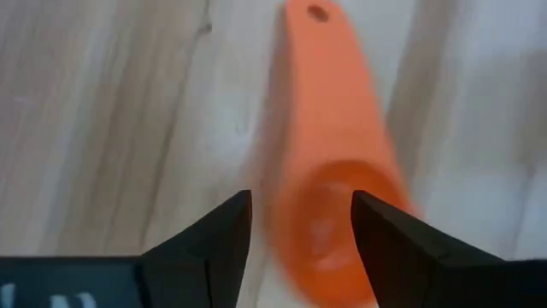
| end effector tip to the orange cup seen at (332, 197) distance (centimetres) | 1.3 |
